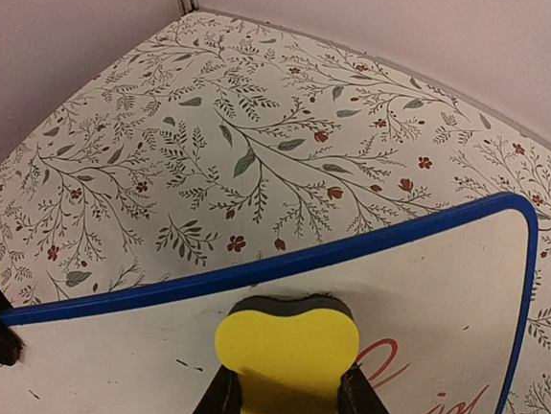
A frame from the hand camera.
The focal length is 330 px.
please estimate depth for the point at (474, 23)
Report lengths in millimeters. Roughly 306 mm.
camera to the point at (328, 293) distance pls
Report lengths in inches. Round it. Close to 4 in.
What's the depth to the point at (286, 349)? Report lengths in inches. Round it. About 3 in from the camera.
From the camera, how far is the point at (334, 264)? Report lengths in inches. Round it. Close to 4 in.
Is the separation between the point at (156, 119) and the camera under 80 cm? Yes.
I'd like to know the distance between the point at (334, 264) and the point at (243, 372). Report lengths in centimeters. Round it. Estimated: 4 cm.
